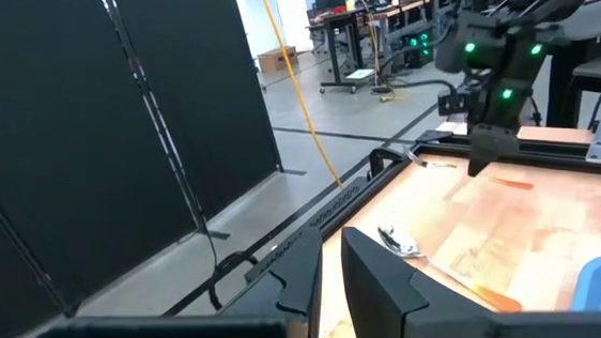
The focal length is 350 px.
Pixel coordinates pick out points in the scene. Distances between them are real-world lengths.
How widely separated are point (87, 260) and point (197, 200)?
75.7 centimetres

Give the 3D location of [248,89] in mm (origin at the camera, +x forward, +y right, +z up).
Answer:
(2676, -402, 613)

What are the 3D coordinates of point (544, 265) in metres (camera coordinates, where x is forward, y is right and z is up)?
(0.418, 0.297, -0.118)

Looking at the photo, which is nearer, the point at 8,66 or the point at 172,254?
the point at 8,66

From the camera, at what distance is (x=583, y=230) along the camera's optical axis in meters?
0.457

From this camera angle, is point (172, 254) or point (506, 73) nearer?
point (506, 73)

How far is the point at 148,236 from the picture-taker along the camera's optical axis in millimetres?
2208

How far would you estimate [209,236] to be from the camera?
92.71 inches

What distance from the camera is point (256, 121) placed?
9.134ft

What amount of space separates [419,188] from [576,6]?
33.6 cm

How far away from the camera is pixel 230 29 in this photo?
2486 millimetres

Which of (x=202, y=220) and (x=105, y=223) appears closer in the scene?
(x=105, y=223)

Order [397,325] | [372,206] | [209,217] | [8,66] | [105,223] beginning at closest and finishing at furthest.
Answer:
[397,325] < [372,206] < [8,66] < [105,223] < [209,217]

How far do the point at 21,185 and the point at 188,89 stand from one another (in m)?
1.083

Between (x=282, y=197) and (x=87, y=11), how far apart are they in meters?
1.672

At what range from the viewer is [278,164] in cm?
303.1

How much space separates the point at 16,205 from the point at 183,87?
1139 mm

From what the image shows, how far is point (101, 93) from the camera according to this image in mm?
1912

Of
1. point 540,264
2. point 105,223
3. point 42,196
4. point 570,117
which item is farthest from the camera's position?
point 105,223

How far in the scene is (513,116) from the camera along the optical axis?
18.61 inches

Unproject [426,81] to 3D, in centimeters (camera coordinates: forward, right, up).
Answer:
(443.2, 159.0, 110.4)

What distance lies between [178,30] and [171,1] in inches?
6.62

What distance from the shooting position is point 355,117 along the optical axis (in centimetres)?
395.7
